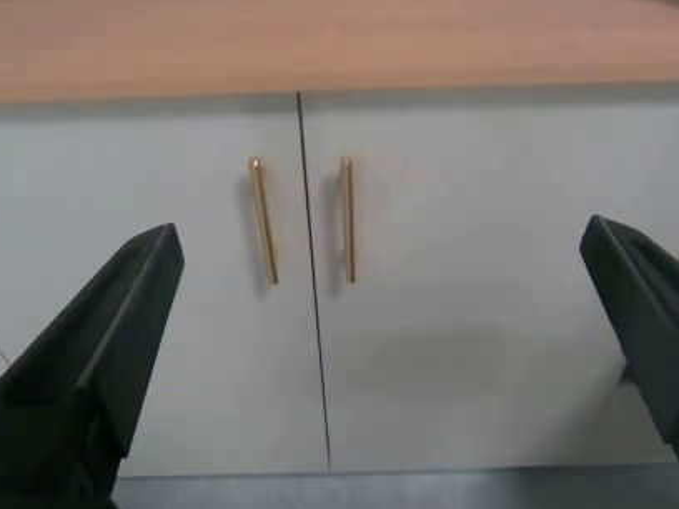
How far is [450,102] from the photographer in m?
0.433

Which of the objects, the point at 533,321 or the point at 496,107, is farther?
the point at 533,321

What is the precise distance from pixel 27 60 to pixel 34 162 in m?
0.089

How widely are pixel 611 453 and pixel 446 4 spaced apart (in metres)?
0.694

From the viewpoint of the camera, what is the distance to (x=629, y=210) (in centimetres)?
51.1

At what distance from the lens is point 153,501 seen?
89.2cm

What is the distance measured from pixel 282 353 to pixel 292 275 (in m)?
0.123

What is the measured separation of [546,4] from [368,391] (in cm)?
47.4

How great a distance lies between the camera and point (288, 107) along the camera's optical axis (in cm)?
43.1

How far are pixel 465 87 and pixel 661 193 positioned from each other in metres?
0.227

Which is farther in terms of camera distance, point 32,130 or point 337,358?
point 337,358

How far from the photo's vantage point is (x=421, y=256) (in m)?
0.539

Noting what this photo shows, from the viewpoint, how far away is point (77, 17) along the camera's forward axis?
49.0cm

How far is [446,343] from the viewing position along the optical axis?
2.057 ft

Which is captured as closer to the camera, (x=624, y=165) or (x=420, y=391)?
(x=624, y=165)

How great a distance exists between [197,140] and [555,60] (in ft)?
0.940

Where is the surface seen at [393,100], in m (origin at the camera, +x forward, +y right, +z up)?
(0.430, 0.043, 0.121)

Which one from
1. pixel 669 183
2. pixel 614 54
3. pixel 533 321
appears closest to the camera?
pixel 614 54

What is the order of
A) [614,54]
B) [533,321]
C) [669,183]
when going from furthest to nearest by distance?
[533,321]
[669,183]
[614,54]

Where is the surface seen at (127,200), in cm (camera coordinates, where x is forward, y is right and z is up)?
(48.6, -18.9, 4.8)

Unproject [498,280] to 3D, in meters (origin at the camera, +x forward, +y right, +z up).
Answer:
(0.564, 0.166, -0.027)

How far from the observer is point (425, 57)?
0.406 m

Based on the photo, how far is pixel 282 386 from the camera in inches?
26.26
